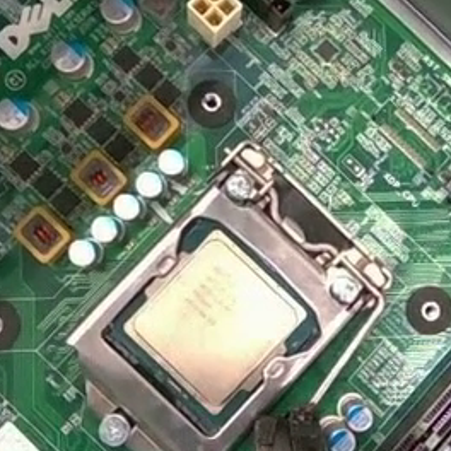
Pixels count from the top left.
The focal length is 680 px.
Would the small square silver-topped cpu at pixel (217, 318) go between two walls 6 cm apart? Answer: yes
